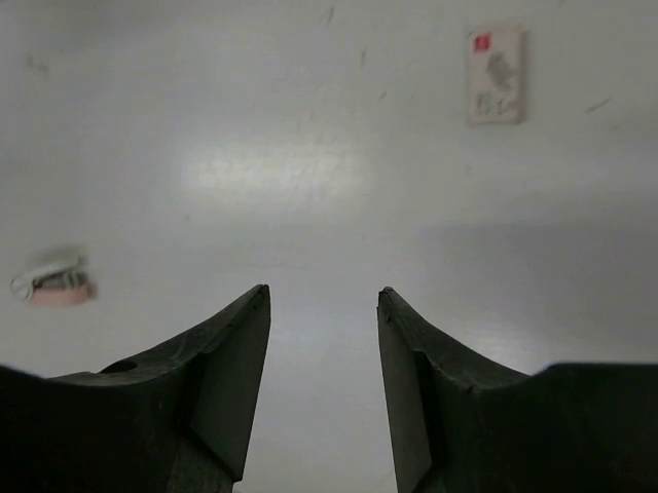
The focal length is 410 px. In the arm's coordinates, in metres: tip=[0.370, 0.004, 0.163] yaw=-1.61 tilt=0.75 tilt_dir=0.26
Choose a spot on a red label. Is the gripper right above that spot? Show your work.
Red label: pixel (483, 41)
Spot straight below the gripper: (385, 238)
Offset right in the image ≈ 0.059 m
Offset up in the image ≈ 0.126 m
Image right, in the arm's axes = (cos(yaw), sin(yaw)) = (cos(-1.61), sin(-1.61)) = (-0.039, -0.999)
Image up, in the arm's axes = (-sin(yaw), cos(yaw)) = (0.999, -0.039)
Move = offset right × image right + offset up × image up = 0.059 × (-0.039, -0.999) + 0.126 × (0.999, -0.039) = (0.124, -0.064) m
New position = tip + move = (0.370, 0.004) + (0.124, -0.064) = (0.494, -0.060) m
Length of the move = √(0.124² + (-0.064)²) = 0.140 m
Lined up (within 0.02 m)? 0.140 ≥ 0.02, so no
